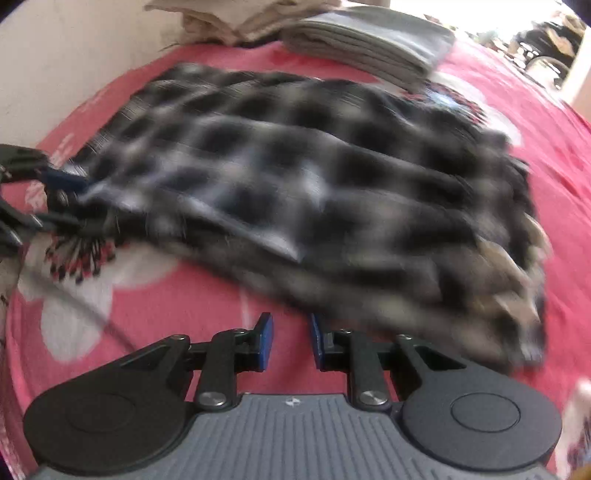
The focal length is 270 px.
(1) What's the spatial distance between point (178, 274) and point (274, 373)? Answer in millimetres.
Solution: 104 millimetres or so.
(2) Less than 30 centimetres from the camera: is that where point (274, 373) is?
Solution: Yep
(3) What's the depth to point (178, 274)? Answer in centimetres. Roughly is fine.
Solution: The camera is 20 centimetres from point (178, 274).
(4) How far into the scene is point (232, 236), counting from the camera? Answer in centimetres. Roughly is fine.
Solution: Maybe 20 centimetres.
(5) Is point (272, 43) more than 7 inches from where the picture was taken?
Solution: Yep
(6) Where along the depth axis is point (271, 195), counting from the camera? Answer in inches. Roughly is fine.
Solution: It's roughly 8 inches from the lens.
